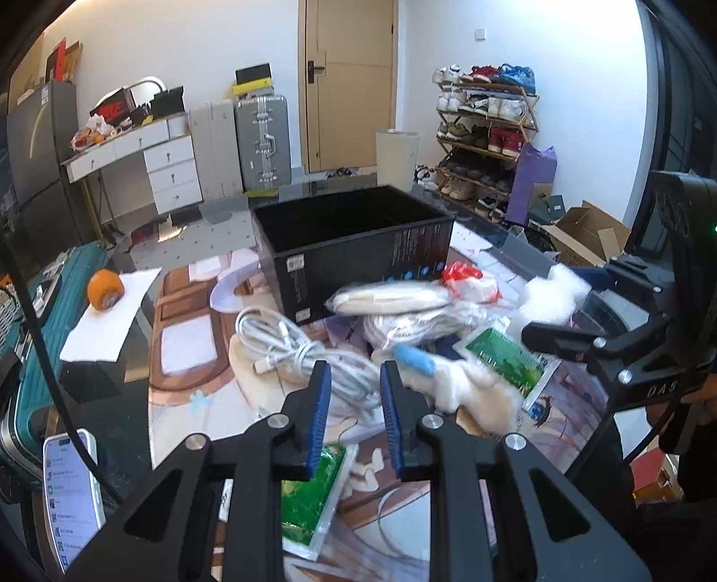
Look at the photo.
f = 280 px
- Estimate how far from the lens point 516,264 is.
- 13.0 in
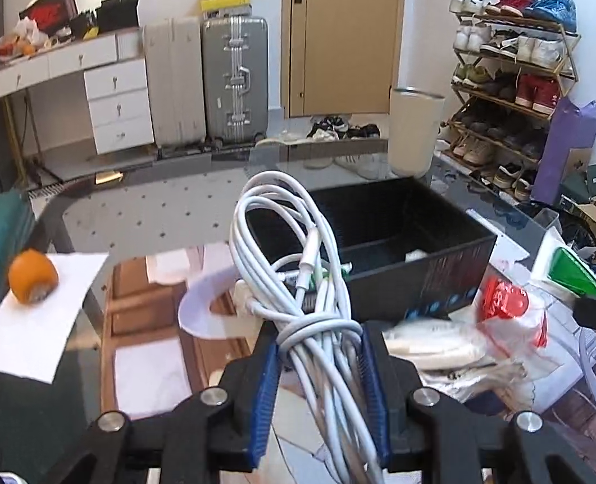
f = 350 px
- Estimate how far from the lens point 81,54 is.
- 50.8 in
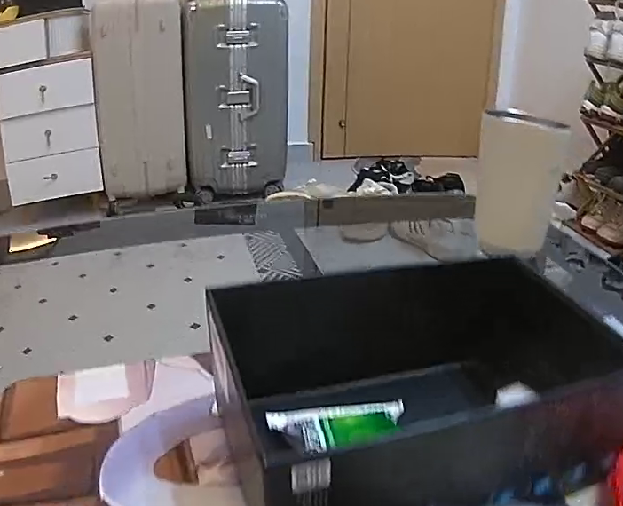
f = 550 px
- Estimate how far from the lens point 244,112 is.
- 70.6 in
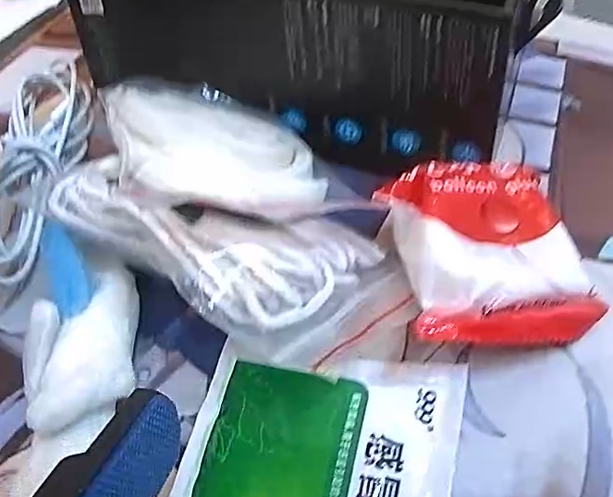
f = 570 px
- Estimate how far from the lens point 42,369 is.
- 5.7 in
